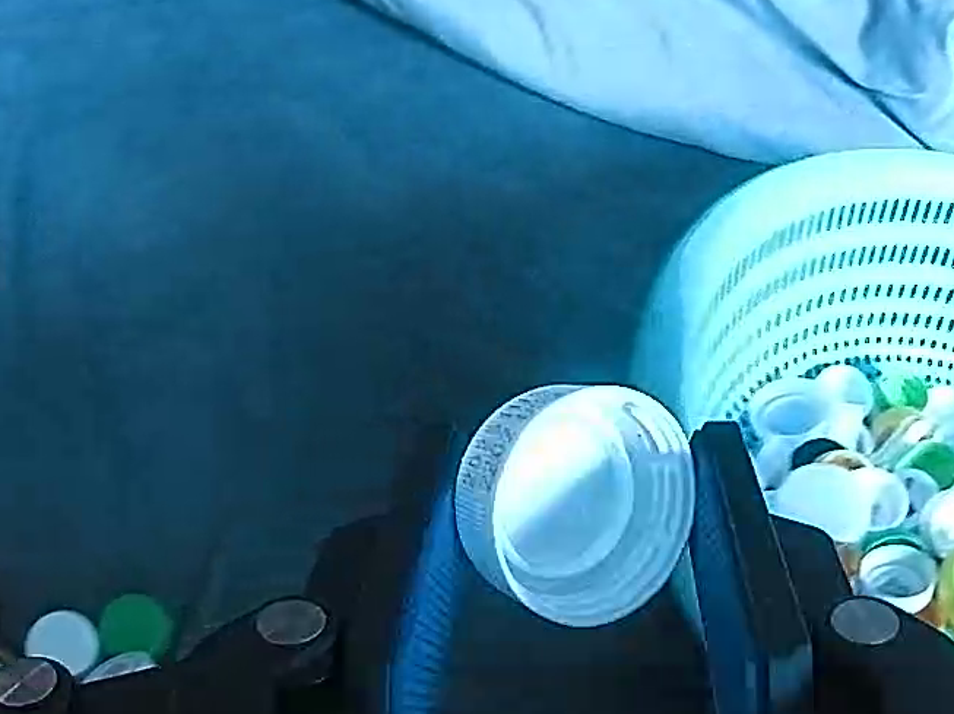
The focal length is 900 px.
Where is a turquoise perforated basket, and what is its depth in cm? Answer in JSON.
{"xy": [861, 250], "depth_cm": 43.7}
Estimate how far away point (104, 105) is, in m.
0.526
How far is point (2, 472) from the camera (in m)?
0.323
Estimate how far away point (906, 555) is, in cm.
31.7
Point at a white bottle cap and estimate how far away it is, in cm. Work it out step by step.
Position in the image: (580, 501)
Edge pixels: (575, 384), (575, 627)
Span in the image = 627 - 384 = 243 px
Actual span ≈ 3.0 cm
Distance from the camera = focal length × actual span / span in the image = 900 × 3.0 / 243 = 11.1 cm
